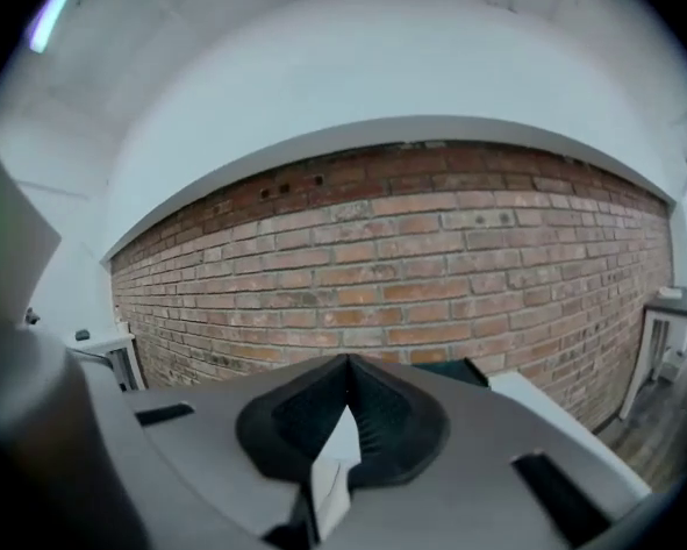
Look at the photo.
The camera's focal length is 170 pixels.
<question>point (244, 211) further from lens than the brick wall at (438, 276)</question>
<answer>yes</answer>
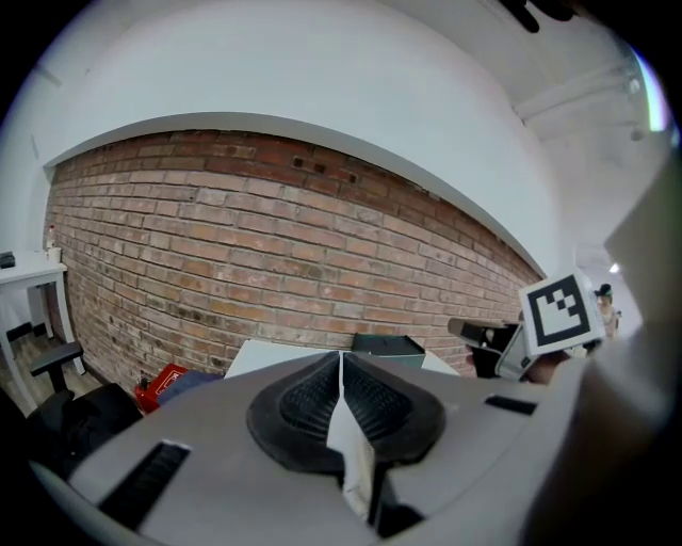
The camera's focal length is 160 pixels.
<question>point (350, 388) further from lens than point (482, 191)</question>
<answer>no</answer>
